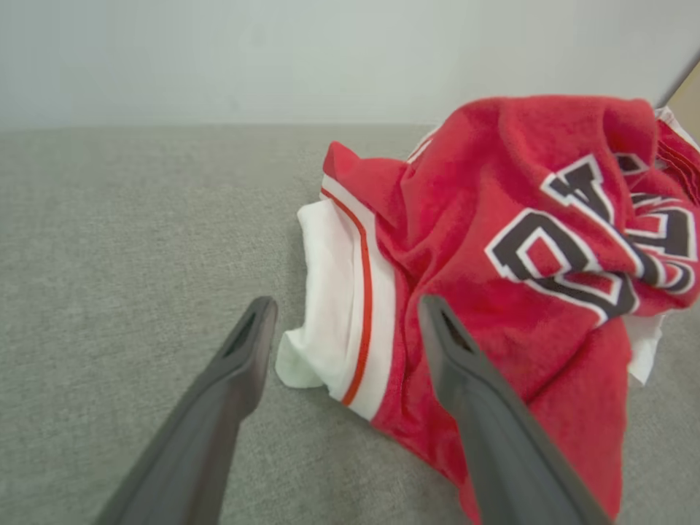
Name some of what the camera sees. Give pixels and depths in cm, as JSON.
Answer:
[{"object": "lettered red garment", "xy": [529, 241], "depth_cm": 11.0}]

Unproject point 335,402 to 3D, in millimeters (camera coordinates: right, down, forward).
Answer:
(-6, 58, 145)

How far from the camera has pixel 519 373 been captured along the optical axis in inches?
4.19

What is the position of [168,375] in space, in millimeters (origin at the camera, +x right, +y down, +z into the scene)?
(-71, 44, 135)

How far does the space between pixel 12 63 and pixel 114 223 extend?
39.8cm

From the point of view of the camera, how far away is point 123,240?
17.8 centimetres

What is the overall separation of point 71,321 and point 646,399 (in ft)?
0.949

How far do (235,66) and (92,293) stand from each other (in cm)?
47.0

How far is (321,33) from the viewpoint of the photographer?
0.538m

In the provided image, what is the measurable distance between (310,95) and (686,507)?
0.628m

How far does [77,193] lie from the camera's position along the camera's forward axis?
0.198 meters

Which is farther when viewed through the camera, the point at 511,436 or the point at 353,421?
the point at 353,421

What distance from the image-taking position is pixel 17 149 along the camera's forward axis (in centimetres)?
22.1

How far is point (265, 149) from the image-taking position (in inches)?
11.10

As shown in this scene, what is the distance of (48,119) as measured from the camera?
0.447 m

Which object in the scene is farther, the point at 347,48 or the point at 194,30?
the point at 347,48

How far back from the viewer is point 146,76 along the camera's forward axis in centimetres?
46.9

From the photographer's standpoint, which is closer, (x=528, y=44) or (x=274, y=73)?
(x=274, y=73)
